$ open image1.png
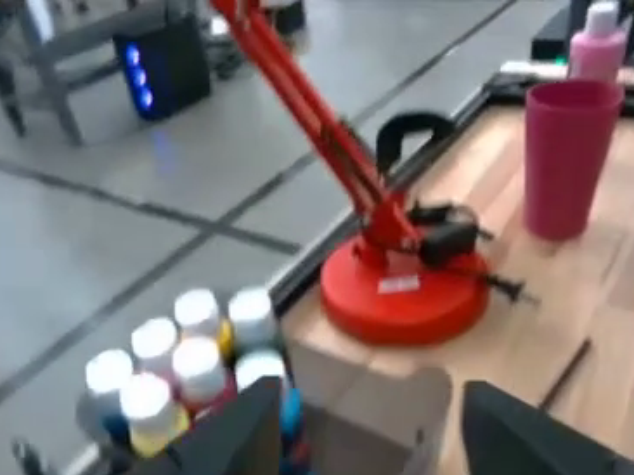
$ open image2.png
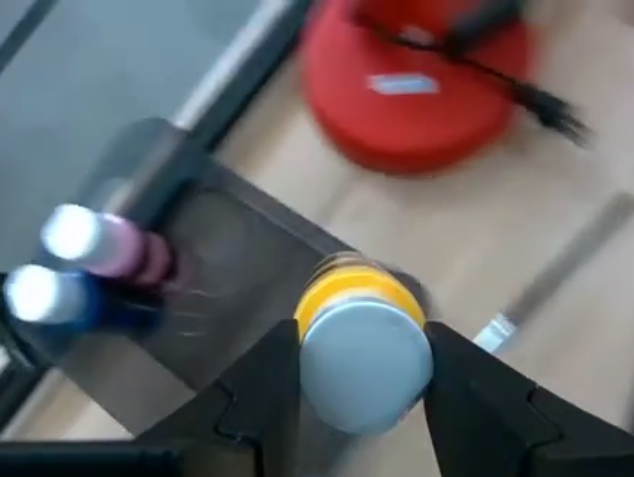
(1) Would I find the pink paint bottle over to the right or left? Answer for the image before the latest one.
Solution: Right
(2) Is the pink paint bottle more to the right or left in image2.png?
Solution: Left
